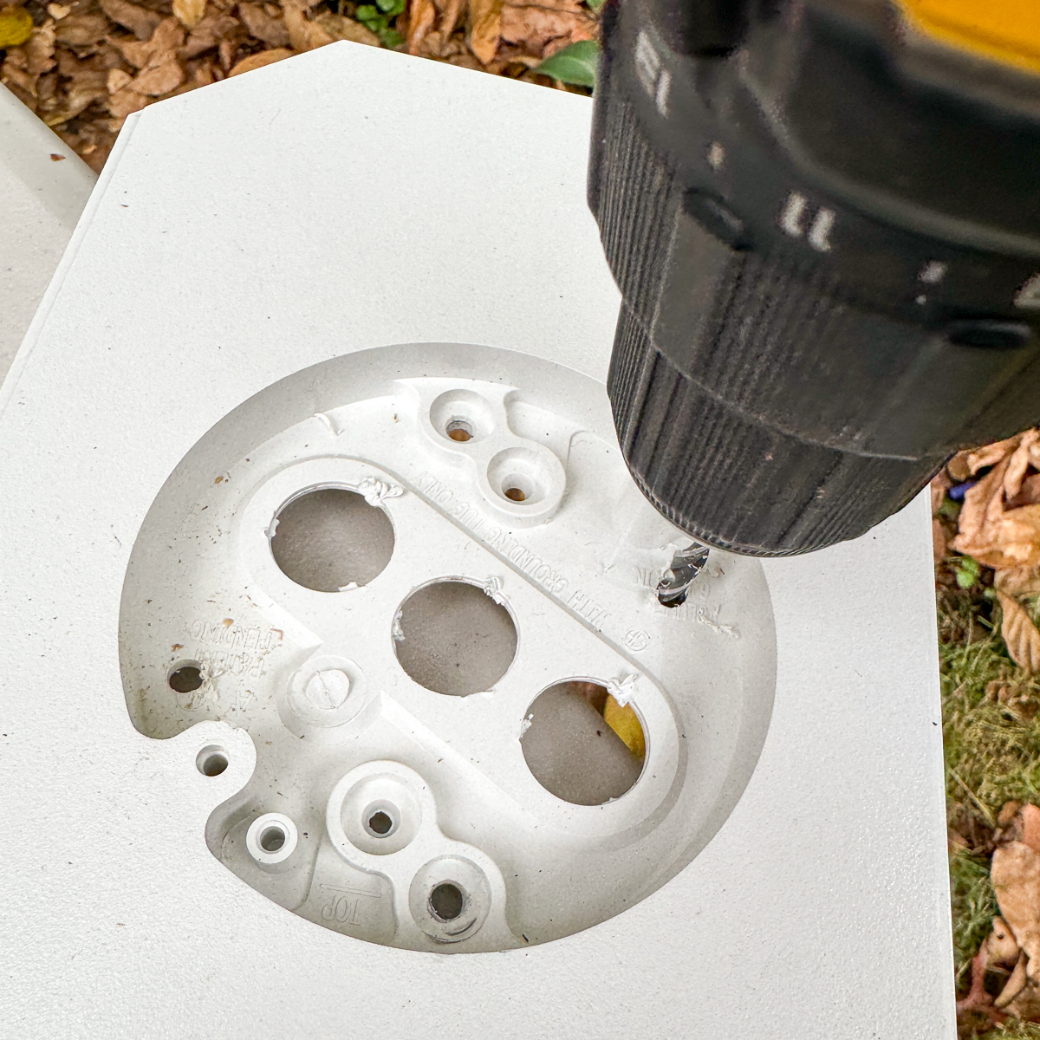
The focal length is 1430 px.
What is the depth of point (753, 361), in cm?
17.4
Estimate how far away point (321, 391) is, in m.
0.25
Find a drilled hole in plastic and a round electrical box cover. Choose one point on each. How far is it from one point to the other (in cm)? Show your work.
Drilled hole in plastic: at (582, 743), depth ≈ 25.3 cm
Round electrical box cover: at (442, 650), depth ≈ 24.8 cm
Offset in the image plane ≈ 3.0 cm
Depth offset = 25.3 − 24.8 = 0.5 cm
Straight-line distance = √(offset in the image plane² + depth offset²) = √(3.0² + 0.5²) = 3.0 cm
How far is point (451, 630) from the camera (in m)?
0.25
